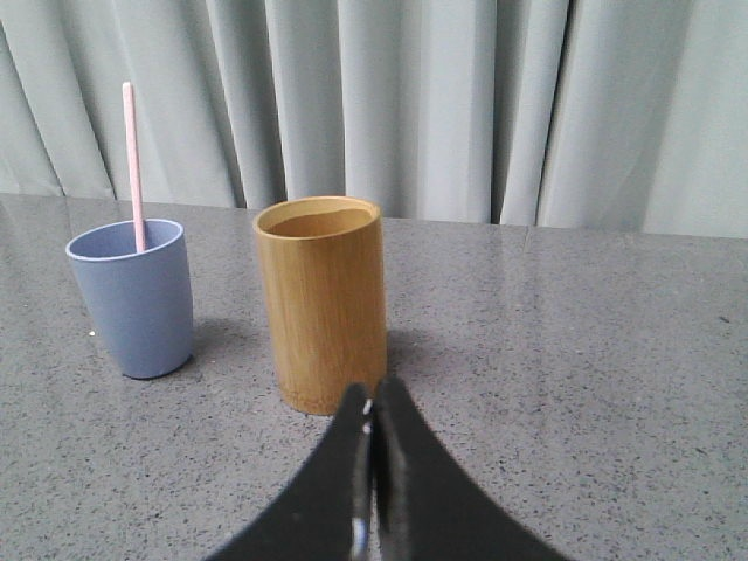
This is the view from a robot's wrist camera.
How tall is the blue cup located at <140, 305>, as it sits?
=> Roughly 0.106 metres
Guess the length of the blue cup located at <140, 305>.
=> Roughly 0.119 metres
